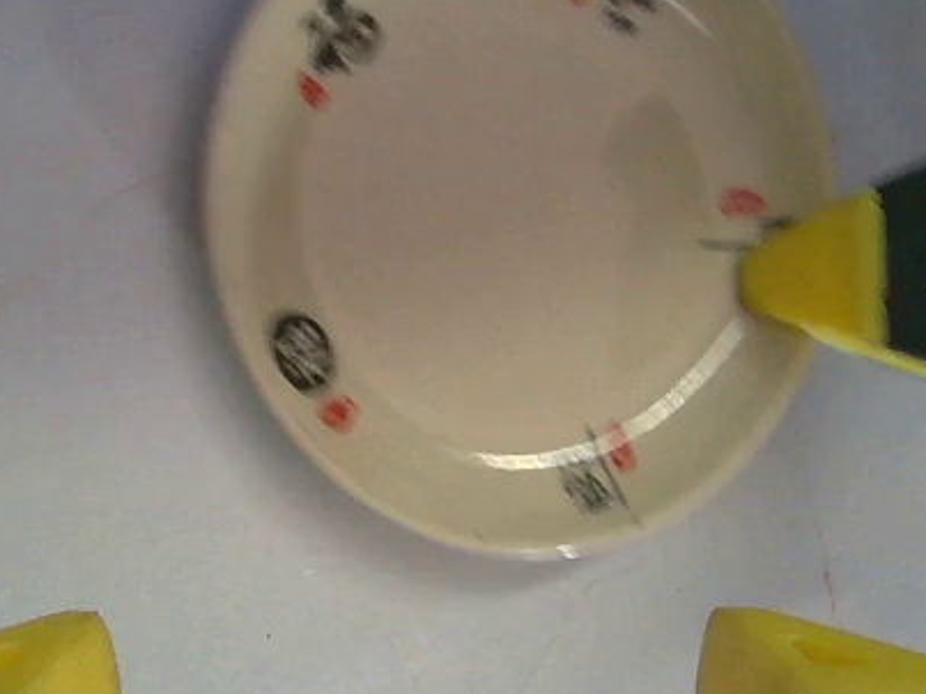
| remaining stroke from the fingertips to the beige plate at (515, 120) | 5.9 inches |
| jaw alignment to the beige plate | right: 1.1 inches / up: 0.8 inches |
